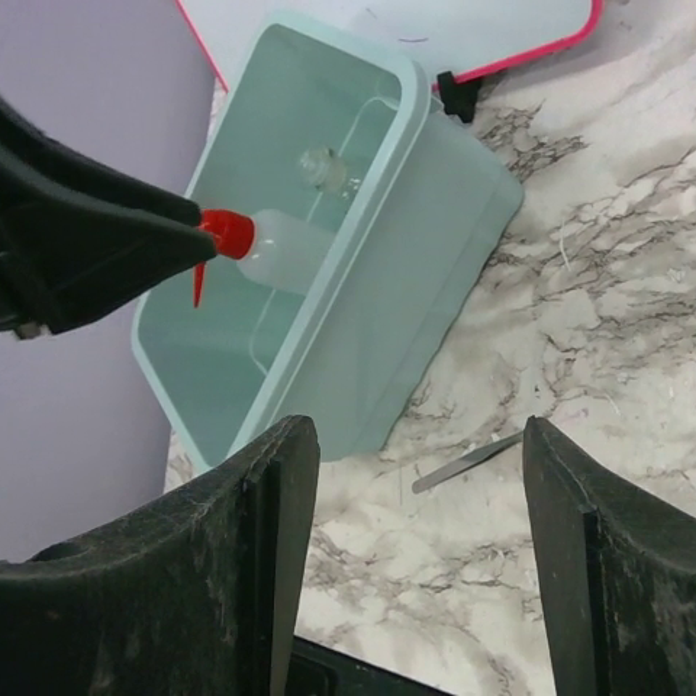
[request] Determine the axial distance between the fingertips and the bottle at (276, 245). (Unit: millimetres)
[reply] approx. 288 mm
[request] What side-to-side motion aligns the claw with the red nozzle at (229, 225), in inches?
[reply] left: 5.8 in
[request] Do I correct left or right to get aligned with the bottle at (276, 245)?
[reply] left
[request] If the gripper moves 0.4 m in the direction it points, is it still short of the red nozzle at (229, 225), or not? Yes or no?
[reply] no
